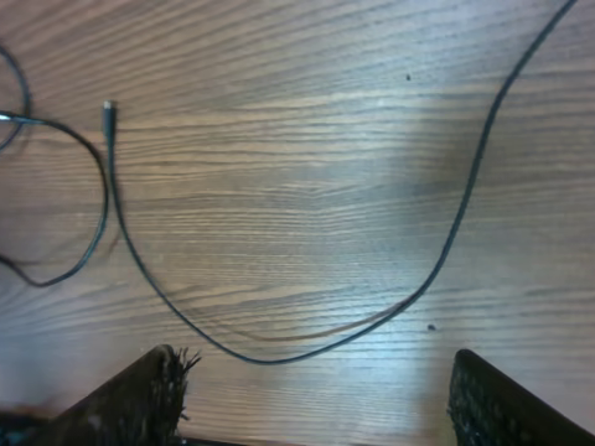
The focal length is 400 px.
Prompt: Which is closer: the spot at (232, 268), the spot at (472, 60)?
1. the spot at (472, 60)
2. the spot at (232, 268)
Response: 1

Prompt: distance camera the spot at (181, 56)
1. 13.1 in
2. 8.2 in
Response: 1

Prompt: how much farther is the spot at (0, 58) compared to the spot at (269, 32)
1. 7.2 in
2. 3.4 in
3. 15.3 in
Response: 2

